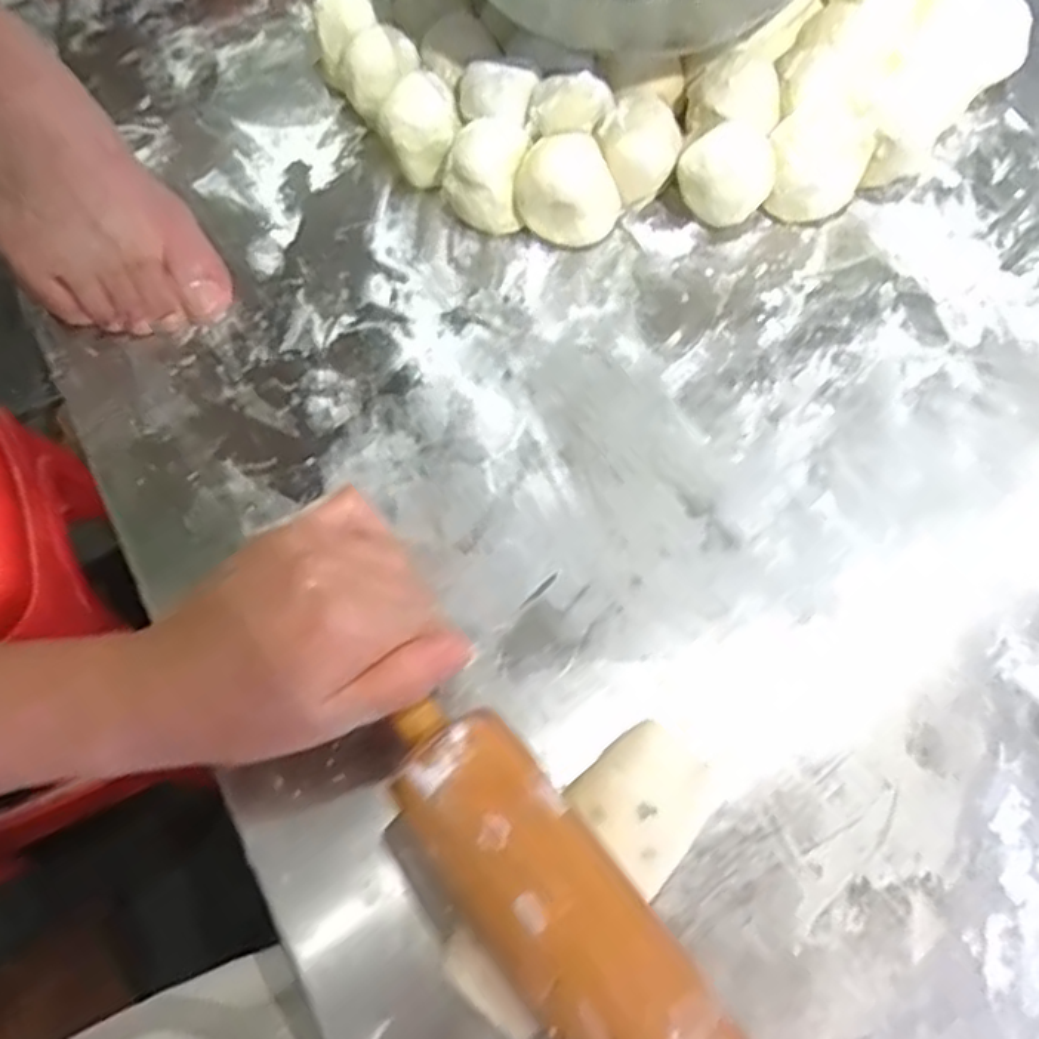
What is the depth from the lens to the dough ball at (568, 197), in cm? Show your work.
Edge pixels: (570, 132), (570, 248)
Real size parallel to the image plane: about 6.6 cm
Size in pixels = 248 - 132 = 116 px
Focal length: about 890 px
Depth = focal length * real size / size in pixels = 890 * 6.6 / 116 = 50.6 cm
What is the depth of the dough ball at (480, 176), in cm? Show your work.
Edge pixels: (486, 117), (486, 233)
Real size parallel to the image plane: about 6.7 cm
Size in pixels = 233 - 117 = 116 px
Depth = focal length * real size / size in pixels = 890 * 6.7 / 116 = 51.4 cm
